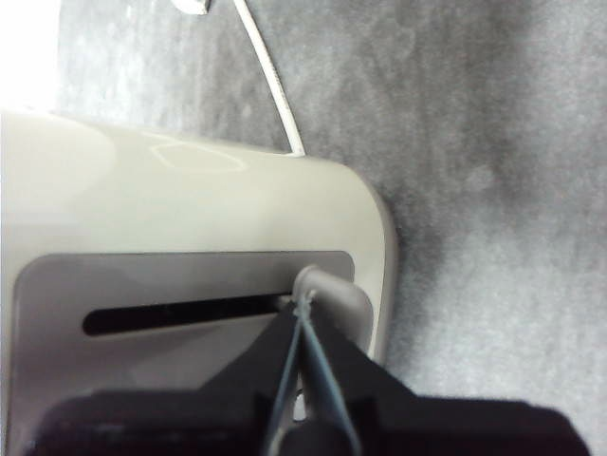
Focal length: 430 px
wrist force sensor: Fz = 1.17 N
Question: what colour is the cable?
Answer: The cable is white or off-white.

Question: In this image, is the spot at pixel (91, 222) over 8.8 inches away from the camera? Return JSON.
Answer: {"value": false}

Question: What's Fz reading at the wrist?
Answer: Fz is reading 1.17 N.

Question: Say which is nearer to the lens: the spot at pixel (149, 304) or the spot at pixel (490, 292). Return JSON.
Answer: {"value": "spot at pixel (149, 304)"}

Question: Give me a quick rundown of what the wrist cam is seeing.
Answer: A cream-coloured appliance, likely a toaster, fills the left side, with a grey panel that has a dark slot and a lever at one end. The gripper is at the bottom of the frame with its fingertips up at the lever. A pale cable runs from behind the appliance across a mottled grey surface.

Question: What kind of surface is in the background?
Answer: A mottled grey surface

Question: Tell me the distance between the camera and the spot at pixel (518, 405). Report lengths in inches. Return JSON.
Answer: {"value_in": 2}

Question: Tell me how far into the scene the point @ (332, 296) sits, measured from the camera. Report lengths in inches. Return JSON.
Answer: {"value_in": 5}

